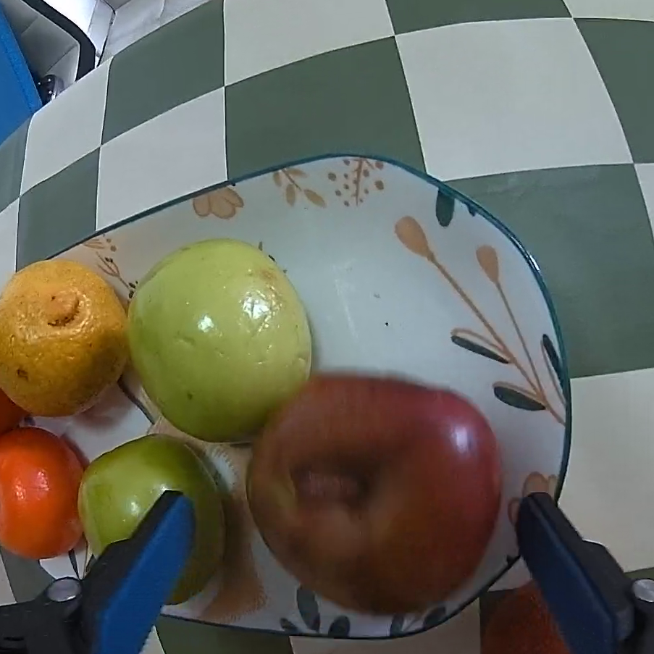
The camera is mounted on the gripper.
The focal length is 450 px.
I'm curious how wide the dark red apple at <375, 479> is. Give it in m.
About 0.057 meters

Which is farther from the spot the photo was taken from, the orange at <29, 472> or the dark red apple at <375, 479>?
The orange

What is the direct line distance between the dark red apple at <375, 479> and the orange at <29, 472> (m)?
About 0.148 meters

